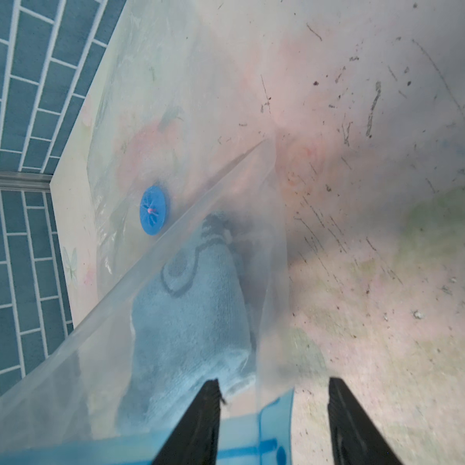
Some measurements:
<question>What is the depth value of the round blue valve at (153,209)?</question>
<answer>0.322 meters.</answer>
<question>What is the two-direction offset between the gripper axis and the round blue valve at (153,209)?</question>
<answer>Left: 0.142 meters, down: 0.023 meters.</answer>
